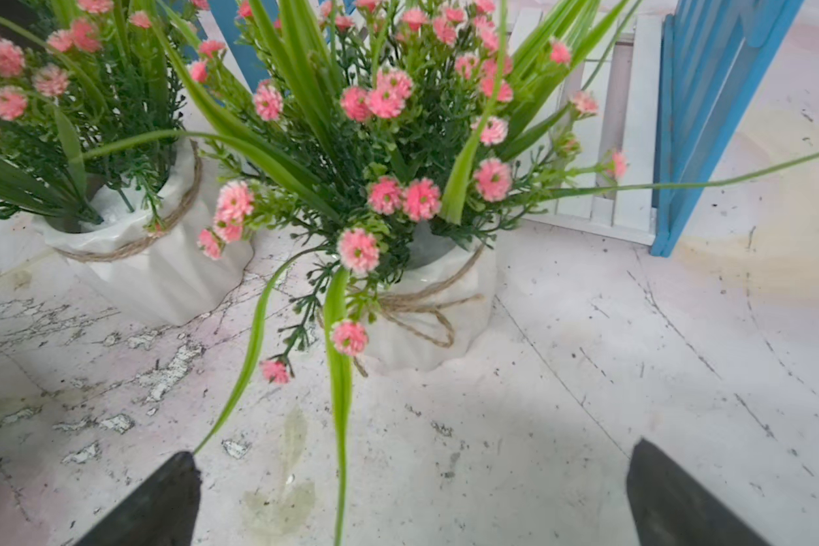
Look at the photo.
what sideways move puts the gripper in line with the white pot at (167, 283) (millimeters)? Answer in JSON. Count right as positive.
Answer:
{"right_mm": -133}
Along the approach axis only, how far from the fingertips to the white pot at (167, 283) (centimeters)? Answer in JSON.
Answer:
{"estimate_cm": 13.8}
